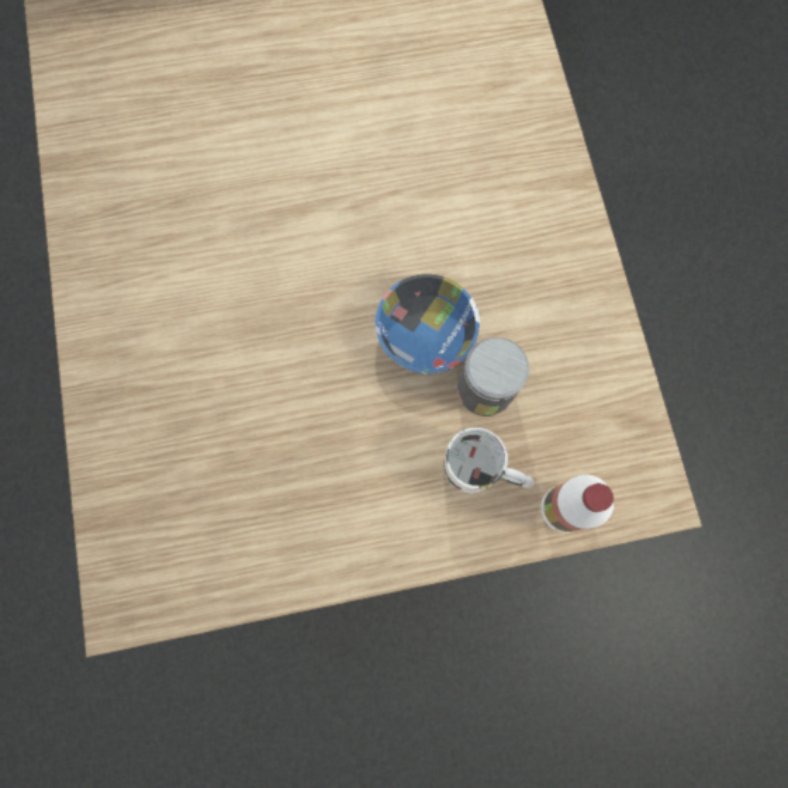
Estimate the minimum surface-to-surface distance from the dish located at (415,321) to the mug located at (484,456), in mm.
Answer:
84
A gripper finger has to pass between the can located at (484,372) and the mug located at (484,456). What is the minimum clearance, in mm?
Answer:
30
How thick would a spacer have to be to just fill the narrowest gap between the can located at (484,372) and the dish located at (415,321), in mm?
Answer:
6
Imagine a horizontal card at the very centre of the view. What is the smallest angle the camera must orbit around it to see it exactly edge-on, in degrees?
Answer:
76
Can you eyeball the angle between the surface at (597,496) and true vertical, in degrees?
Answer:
90
